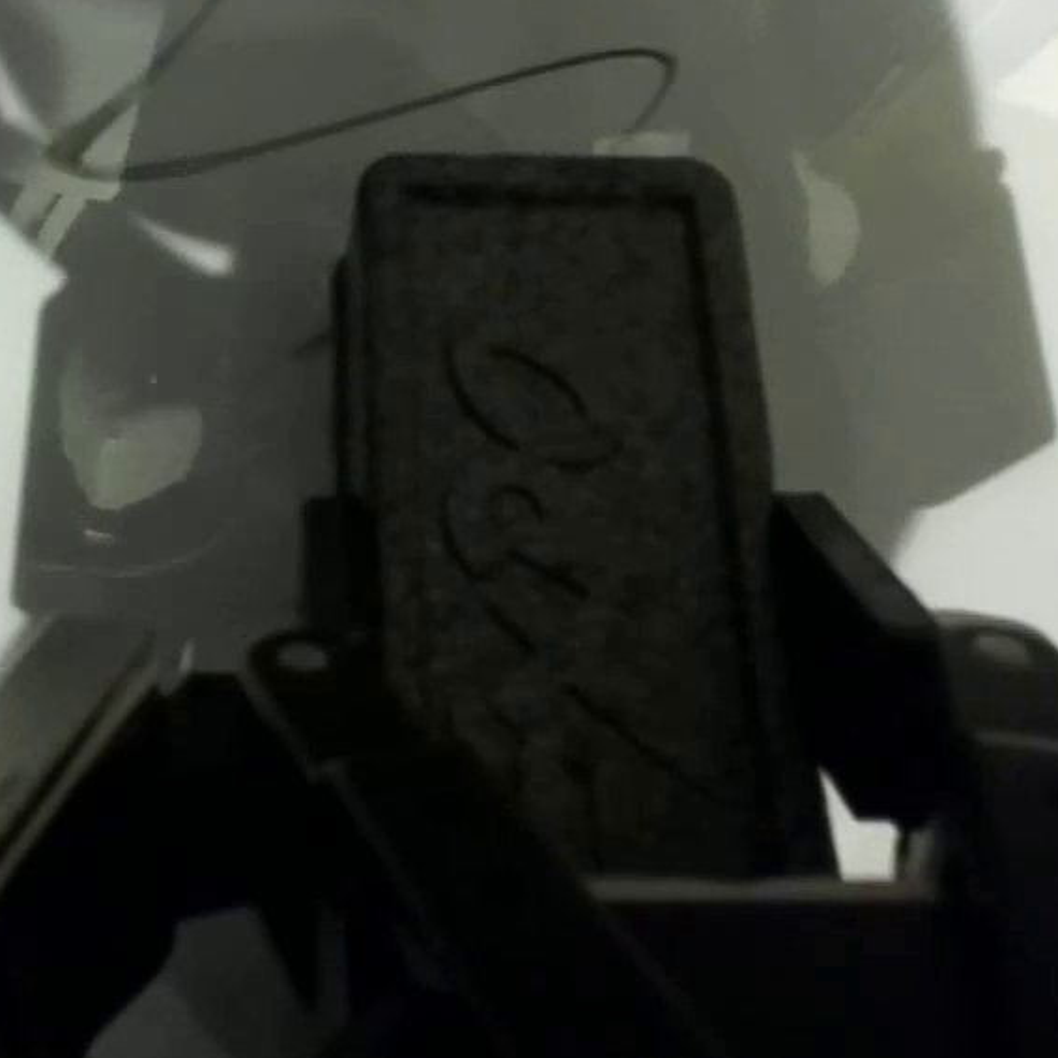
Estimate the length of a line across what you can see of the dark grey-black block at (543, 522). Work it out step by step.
Actual size ~ 4.8 cm
Edges: (364, 549), (771, 490)
Size in the image = sqrt((771 - 364)**2 + (549 - 490)**2) = 411 px
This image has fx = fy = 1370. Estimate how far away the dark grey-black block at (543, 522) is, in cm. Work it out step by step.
Depth = focal length * actual size / size in the image = 1370 * 4.8 / 411 = 16.0 cm
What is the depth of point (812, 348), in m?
0.23
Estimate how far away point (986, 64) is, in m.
0.26
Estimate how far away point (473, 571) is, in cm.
15.0
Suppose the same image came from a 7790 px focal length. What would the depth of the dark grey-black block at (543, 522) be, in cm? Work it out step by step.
Depth = focal length * actual size / size in the image = 7790 * 4.8 / 411 = 91.0 cm
